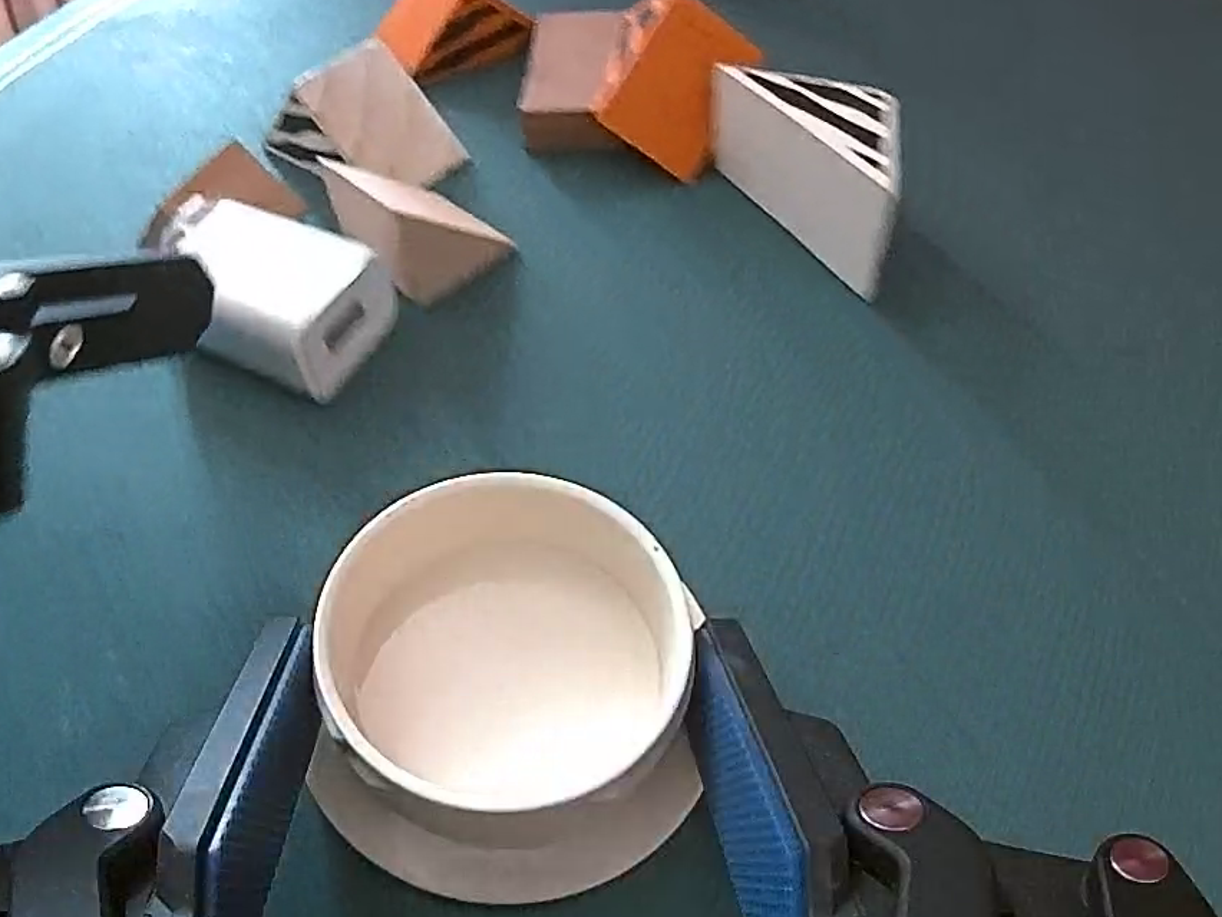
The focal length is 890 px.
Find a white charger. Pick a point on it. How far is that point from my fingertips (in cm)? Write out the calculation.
Where the fingertips would meet: pixel (504, 652), depth ≈ 12.9 cm
White charger: pixel (307, 304), depth ≈ 16.3 cm
Forward = object depth − fingertip depth = 16.3 − 12.9 = 3.4 cm
Right of the fingertips ≈ -3.7 cm
Down from the fingertips ≈ -5.6 cm
Total distance = √(forward² + right² + down²) = √(3.4² + (-3.7)² + (-5.6)²) = 7.5 cm
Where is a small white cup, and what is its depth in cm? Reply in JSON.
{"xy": [498, 635], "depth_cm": 12.0}
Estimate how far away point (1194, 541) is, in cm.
12.6
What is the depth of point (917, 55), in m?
0.25
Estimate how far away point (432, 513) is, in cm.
12.2
